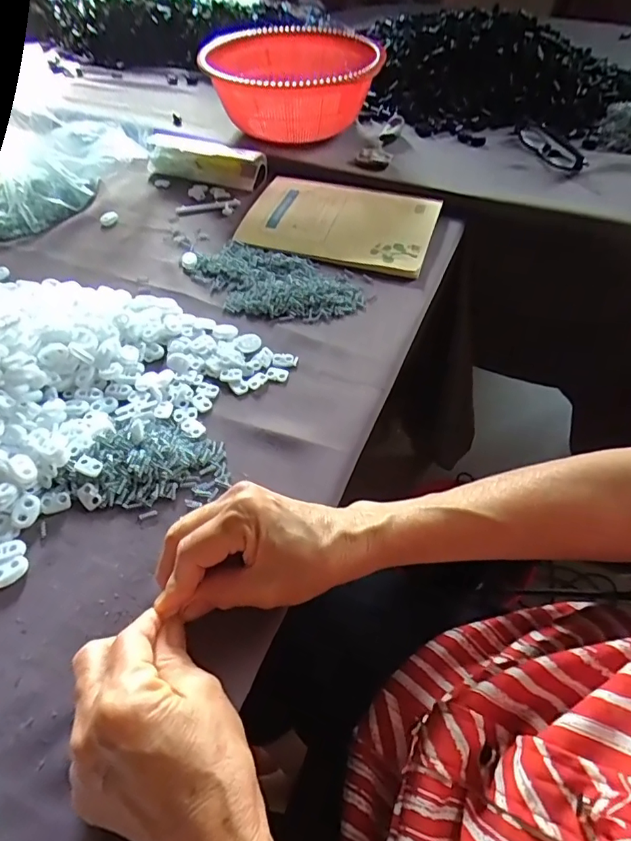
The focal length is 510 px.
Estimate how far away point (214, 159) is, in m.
0.61
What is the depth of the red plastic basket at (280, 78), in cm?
67.5
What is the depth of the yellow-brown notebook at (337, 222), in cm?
56.6
